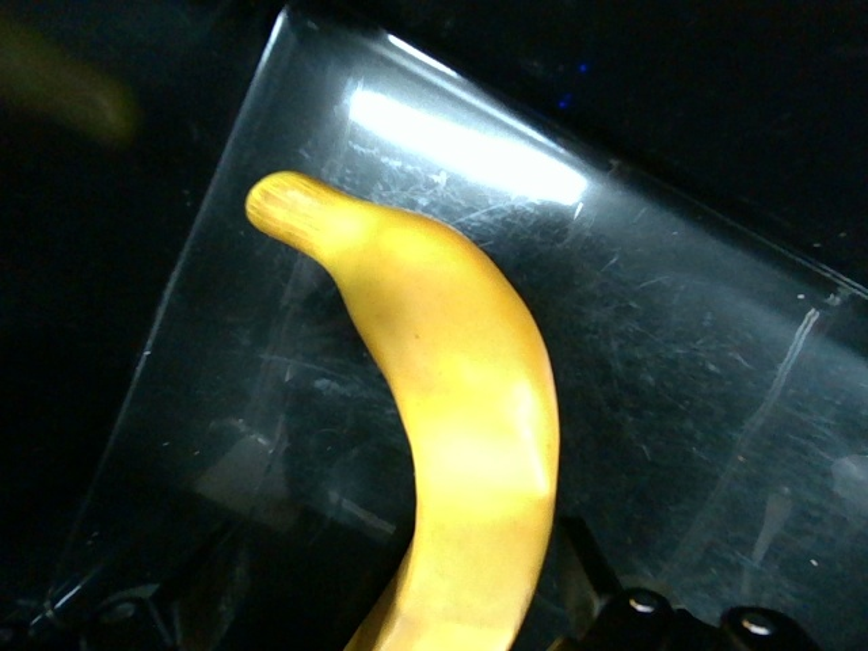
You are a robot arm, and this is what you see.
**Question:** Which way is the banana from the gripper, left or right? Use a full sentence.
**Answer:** With the gripper as reference, the banana sits to the right.

